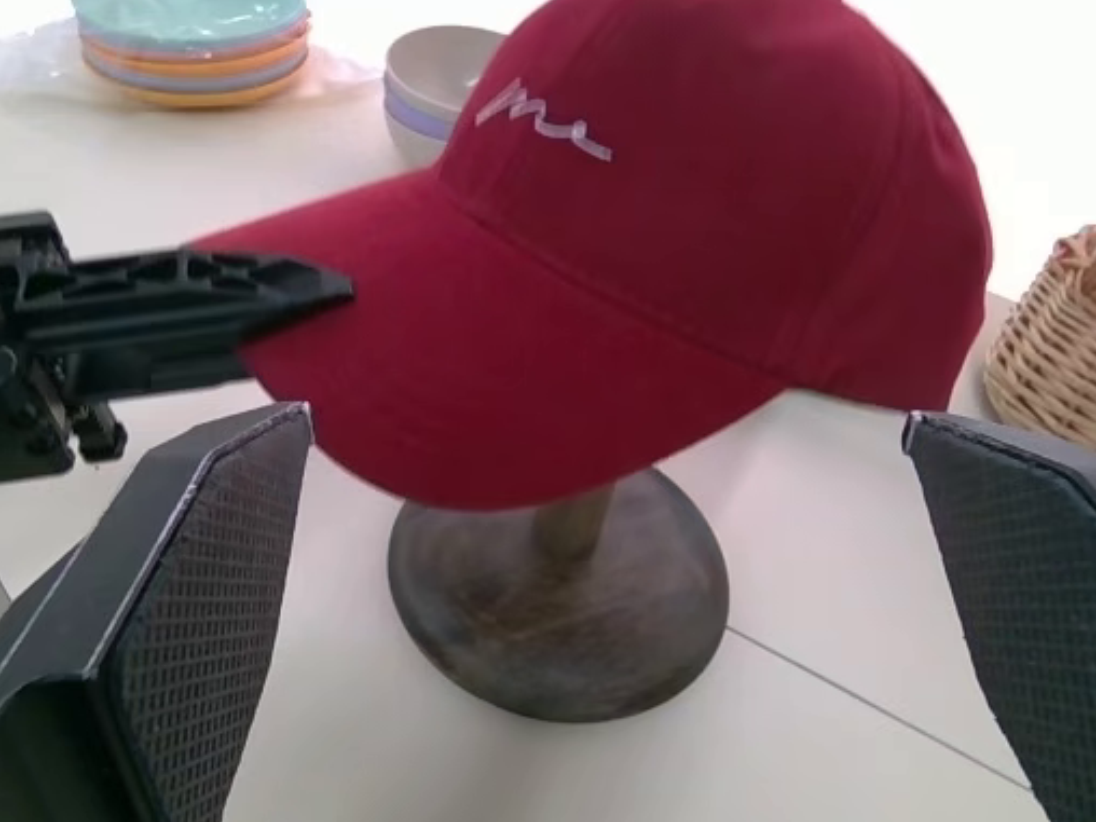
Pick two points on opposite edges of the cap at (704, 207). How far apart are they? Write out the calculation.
Actual size ≈ 16.8 cm
Edge pixels: (356, 289), (965, 147)
Size in the image = √((965 − 356)² + (289 − 147)²) = 625 px
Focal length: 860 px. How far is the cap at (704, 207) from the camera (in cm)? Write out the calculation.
Depth = focal length × actual size / size in the image = 860 × 16.8 / 625 = 23.1 cm
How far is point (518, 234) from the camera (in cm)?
23.2
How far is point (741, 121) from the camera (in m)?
0.21
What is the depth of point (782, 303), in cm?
21.7
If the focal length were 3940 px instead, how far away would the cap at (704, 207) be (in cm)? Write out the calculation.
Depth = focal length × actual size / size in the image = 3940 × 16.8 / 625 = 105.9 cm
